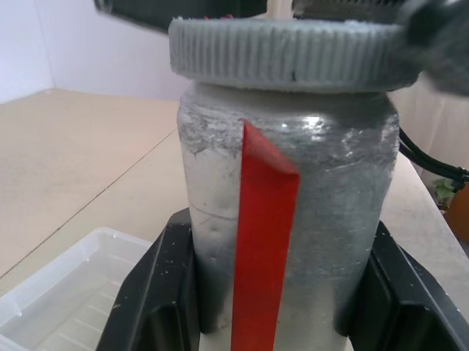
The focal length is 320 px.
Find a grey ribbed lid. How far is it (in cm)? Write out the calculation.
Pixel: (220, 53)
Edge pixels: (171, 54), (397, 57)
Span in pixels = sqrt((397 - 171)**2 + (57 - 54)**2) = 226 px
Physical span ~ 4.0 cm
Distance = focal length * physical span / span in pixels = 320 * 4.0 / 226 = 5.7 cm
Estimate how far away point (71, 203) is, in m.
0.36
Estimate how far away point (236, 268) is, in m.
0.06
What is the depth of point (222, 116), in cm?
5.6
